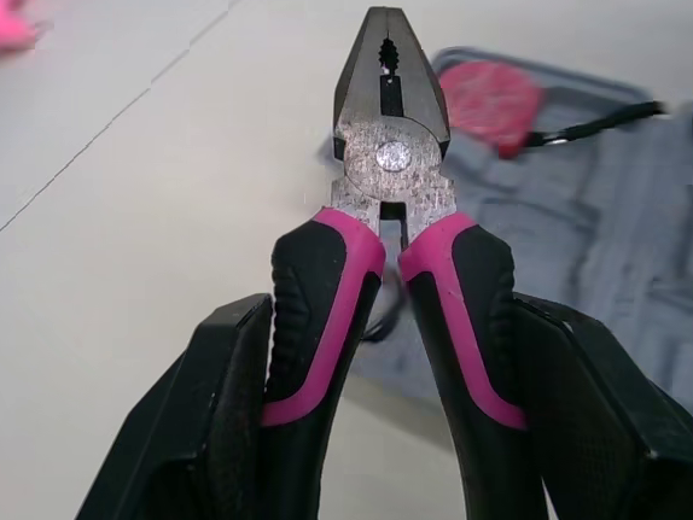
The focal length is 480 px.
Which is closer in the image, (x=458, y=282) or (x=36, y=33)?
(x=458, y=282)

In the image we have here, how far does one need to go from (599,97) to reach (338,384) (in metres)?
0.245

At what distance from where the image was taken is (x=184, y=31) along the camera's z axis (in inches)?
14.23

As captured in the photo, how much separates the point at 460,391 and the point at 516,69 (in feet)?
0.786

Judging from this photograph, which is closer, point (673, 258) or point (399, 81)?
point (399, 81)

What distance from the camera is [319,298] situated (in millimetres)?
79

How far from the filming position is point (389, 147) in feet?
0.325

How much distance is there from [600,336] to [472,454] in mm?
26

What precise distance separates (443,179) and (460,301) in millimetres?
28

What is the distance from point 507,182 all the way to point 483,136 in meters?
0.027

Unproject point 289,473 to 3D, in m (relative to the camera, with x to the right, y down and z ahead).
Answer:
(-0.008, 0.031, 0.069)

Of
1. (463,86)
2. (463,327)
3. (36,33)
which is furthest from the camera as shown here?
(36,33)

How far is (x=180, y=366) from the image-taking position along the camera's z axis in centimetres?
6.3

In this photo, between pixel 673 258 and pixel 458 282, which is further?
pixel 673 258

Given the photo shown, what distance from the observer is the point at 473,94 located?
0.254 meters

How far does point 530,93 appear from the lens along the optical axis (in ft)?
0.817

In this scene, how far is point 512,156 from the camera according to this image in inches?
9.57

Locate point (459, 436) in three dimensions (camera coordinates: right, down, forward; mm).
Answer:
(18, 28, 75)

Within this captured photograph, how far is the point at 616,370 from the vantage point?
0.060 metres

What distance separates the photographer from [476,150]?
245 millimetres

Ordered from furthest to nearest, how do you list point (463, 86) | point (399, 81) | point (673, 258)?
point (463, 86) > point (673, 258) > point (399, 81)

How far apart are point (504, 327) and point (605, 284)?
14.3 cm

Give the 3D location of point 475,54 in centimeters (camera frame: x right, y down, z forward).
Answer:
(7.4, -11.9, 27.5)
